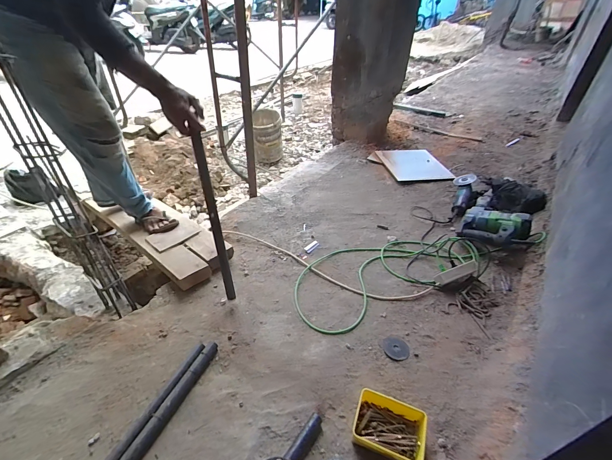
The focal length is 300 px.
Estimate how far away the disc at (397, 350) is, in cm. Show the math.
Opposite edges: (381, 347), (409, 347)
Physical span ≈ 8.4 cm
Span in the image = 409 - 381 = 28 px
Distance = focal length * physical span / span in the image = 300 * 8.4 / 28 = 90.0 cm
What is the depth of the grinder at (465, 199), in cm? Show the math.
Opposite edges: (463, 174), (461, 217)
Physical span ≈ 21.3 cm
Span in the image = sqrt((463 - 461)^2 + (217 - 174)^2) = 43 px
Distance = focal length * physical span / span in the image = 300 * 21.3 / 43 = 148.6 cm
